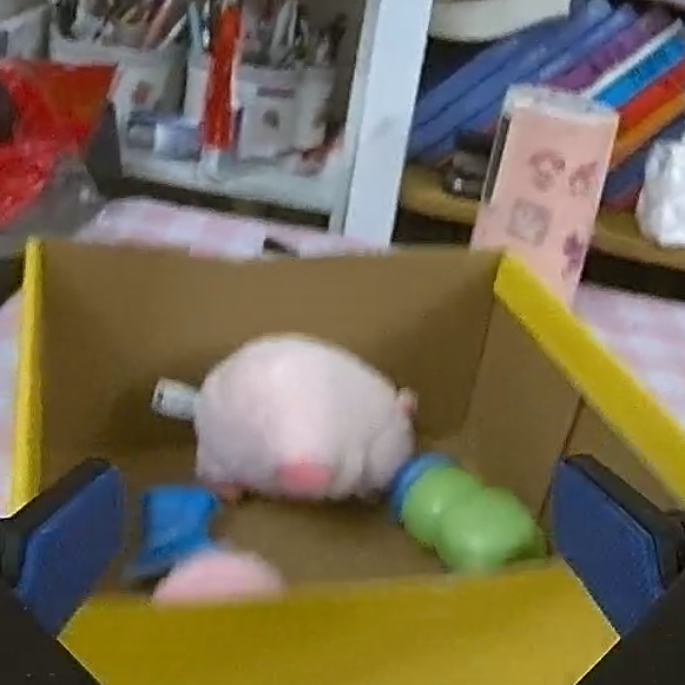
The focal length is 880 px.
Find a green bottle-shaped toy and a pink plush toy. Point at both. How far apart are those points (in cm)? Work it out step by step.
Green bottle-shaped toy: pixel (466, 514), depth ≈ 37.4 cm
Pink plush toy: pixel (296, 420), depth ≈ 36.1 cm
Difference across the image ≈ 8.6 cm
Depth difference = 37.4 - 36.1 = 1.3 cm
Distance = sqrt(difference across the image^2 + depth difference^2) = sqrt(8.6^2 + 1.3^2) = 8.7 cm
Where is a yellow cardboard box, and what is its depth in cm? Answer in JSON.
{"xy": [325, 650], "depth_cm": 21.9}
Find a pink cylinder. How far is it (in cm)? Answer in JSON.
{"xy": [542, 184], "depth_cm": 58.1}
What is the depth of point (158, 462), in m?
0.418
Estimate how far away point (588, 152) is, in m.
0.574
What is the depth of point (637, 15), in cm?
72.2
